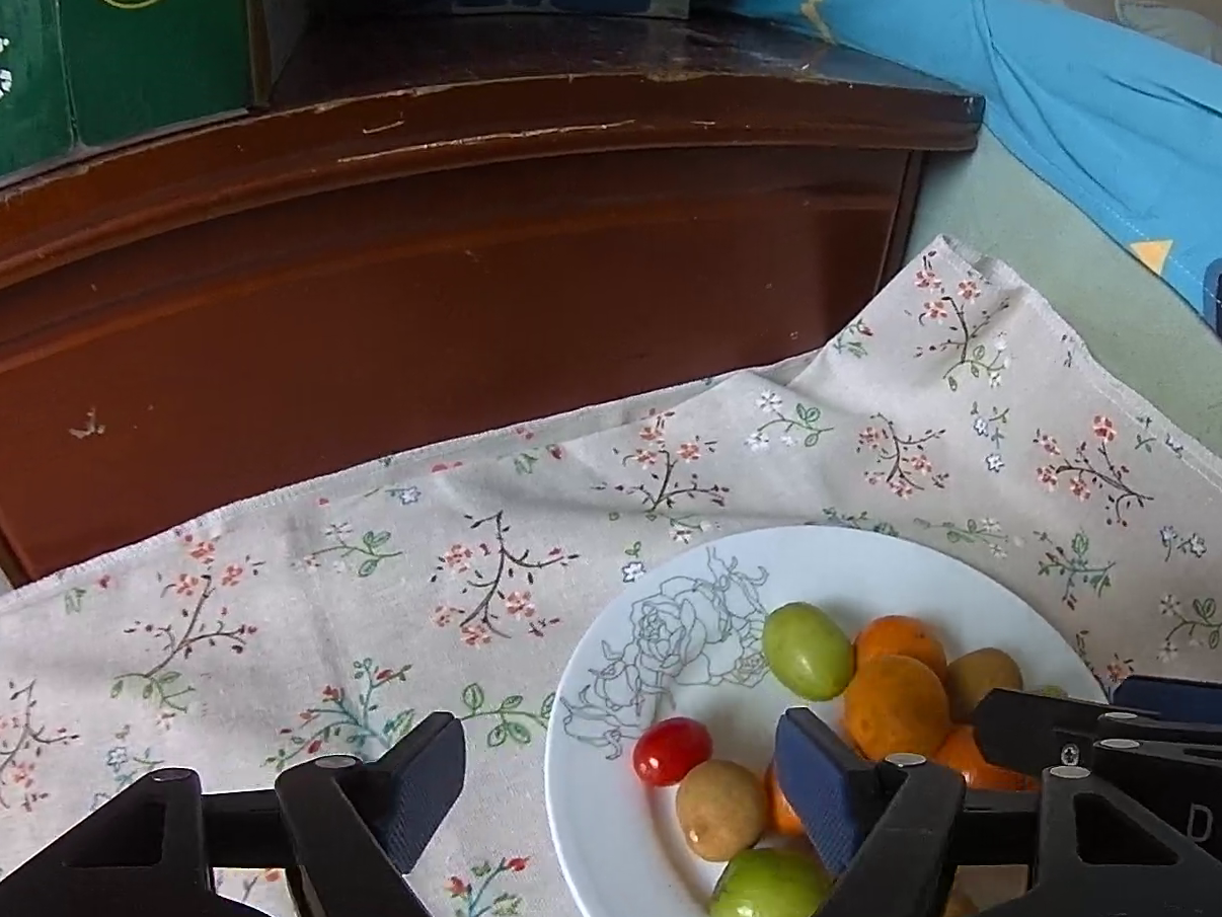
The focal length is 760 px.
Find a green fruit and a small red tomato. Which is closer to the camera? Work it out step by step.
Green fruit: pixel (805, 646), depth: about 23.7 cm
Small red tomato: pixel (670, 747), depth: about 21.4 cm
Compare the depths: 21.4 < 23.7
Answer: small red tomato
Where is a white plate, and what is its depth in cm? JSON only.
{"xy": [681, 641], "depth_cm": 25.5}
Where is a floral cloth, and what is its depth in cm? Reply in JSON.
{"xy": [298, 623], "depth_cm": 25.5}
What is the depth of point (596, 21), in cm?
34.6
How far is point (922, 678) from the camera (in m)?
0.210
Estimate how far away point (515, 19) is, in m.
0.352
